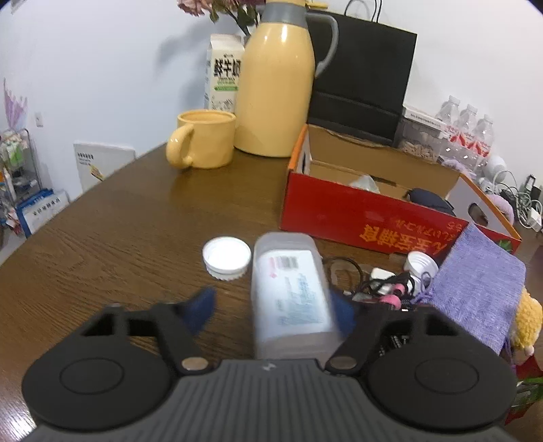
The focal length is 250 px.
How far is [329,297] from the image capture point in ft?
0.427

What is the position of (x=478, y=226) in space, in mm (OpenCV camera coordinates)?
(237, 0, 216)

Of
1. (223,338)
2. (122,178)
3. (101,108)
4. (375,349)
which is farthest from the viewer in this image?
(101,108)

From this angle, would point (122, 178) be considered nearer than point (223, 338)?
No

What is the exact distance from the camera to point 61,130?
34.00 inches

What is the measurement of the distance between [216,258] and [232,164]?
244 mm

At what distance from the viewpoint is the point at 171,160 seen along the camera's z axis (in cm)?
32.7

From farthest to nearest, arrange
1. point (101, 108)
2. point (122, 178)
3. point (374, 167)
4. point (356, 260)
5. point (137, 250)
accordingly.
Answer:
point (101, 108)
point (374, 167)
point (122, 178)
point (356, 260)
point (137, 250)

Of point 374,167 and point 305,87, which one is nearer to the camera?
point 305,87

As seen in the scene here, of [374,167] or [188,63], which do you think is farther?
[188,63]

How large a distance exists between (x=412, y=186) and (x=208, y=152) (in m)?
0.379

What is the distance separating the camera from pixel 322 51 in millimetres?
454

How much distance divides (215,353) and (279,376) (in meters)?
0.121

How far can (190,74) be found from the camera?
63.9cm

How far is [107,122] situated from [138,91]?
0.725 feet

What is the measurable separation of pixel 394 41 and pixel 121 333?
0.620 m

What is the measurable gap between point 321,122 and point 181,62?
47.3cm

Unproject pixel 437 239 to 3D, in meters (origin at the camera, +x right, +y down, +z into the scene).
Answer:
(0.188, 0.014, 0.239)

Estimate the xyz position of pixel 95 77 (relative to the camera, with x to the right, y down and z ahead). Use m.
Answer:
(-0.687, -0.589, 0.688)

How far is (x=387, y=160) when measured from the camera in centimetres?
42.1

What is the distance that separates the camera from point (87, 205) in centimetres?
27.2

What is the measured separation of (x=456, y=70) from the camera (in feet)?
1.443

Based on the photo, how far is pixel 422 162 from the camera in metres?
0.404
